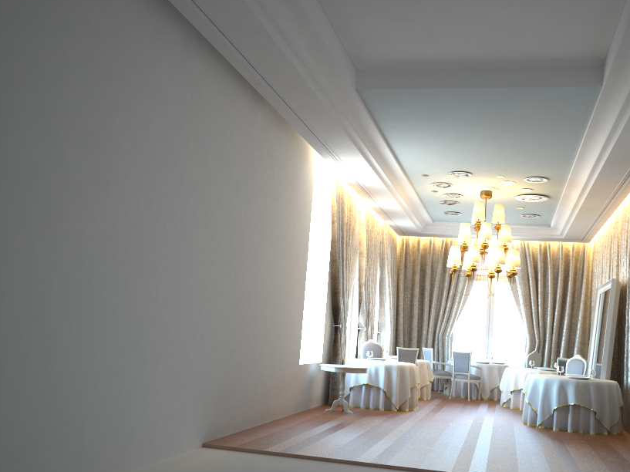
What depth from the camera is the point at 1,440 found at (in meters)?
4.55

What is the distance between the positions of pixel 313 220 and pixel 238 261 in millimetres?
4450

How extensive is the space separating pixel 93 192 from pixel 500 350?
20.8 meters

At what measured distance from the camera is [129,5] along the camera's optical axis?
5.85 meters

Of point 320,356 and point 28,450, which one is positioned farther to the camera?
point 320,356

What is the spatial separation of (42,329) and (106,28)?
2413 mm

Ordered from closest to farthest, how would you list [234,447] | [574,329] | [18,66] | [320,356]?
[18,66] → [234,447] → [320,356] → [574,329]

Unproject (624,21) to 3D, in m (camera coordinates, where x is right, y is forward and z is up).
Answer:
(2.90, 6.33, 2.01)

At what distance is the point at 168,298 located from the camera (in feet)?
21.9

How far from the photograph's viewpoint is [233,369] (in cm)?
828

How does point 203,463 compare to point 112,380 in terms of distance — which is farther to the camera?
point 203,463

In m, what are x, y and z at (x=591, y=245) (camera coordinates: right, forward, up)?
(7.18, 17.44, -0.25)

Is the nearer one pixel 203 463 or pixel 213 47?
pixel 203 463

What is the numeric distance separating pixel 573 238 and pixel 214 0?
13.2 m

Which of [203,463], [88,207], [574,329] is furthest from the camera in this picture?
[574,329]

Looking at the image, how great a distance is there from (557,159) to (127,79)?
7.39 meters

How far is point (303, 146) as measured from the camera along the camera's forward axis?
10.7 metres

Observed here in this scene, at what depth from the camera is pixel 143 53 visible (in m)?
6.08

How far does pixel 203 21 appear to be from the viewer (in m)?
6.37

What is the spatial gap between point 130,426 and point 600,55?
6198 mm

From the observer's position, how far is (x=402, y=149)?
1102 cm

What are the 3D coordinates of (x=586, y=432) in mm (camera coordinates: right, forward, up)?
(4384, 10807, -3171)

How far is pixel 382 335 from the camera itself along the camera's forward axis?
56.8ft
